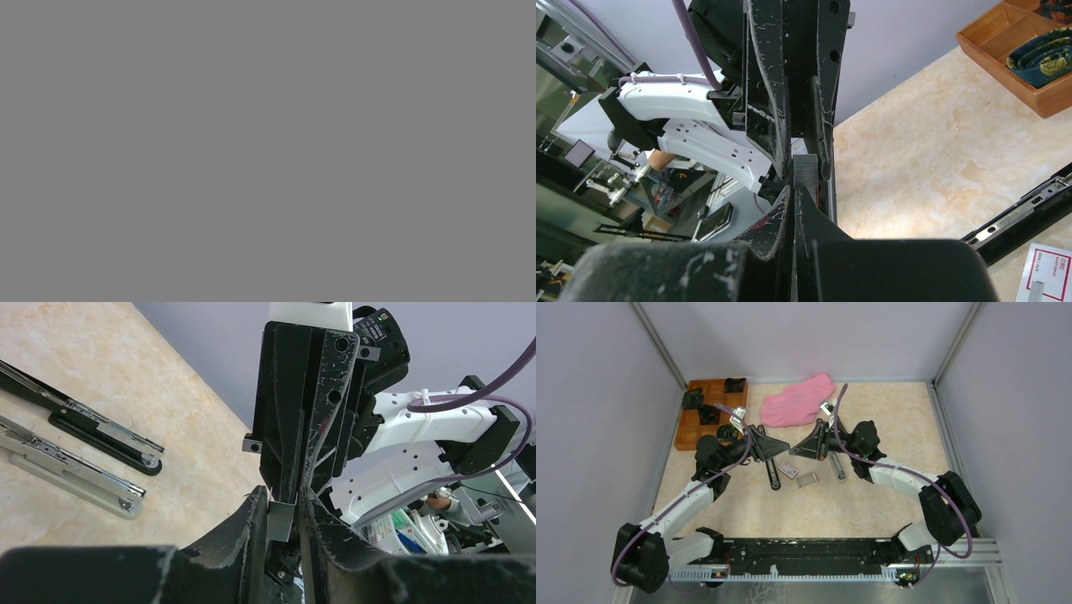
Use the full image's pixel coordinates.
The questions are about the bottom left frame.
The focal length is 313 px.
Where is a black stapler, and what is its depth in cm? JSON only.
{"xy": [80, 420], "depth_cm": 40.2}
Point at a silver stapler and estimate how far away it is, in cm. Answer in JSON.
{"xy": [51, 467], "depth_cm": 34.7}
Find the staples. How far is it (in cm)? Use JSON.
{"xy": [281, 521], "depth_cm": 15.8}
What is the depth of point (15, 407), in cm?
36.9
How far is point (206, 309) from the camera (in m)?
0.741
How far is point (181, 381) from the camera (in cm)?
67.5
